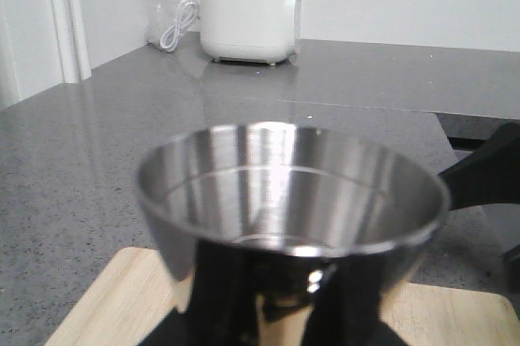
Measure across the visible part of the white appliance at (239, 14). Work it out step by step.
True size ≈ 19.9 cm
Opposite edges: (200, 14), (300, 14)
Size in the image = 300 − 200 = 100 px
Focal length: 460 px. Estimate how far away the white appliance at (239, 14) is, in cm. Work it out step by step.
Distance = focal length × true size / size in the image = 460 × 19.9 / 100 = 91.5 cm
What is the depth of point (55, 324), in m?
0.30
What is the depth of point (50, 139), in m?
0.56
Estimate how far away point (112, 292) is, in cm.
29.9
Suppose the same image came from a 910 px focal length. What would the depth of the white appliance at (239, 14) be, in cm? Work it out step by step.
Distance = focal length × true size / size in the image = 910 × 19.9 / 100 = 181.1 cm
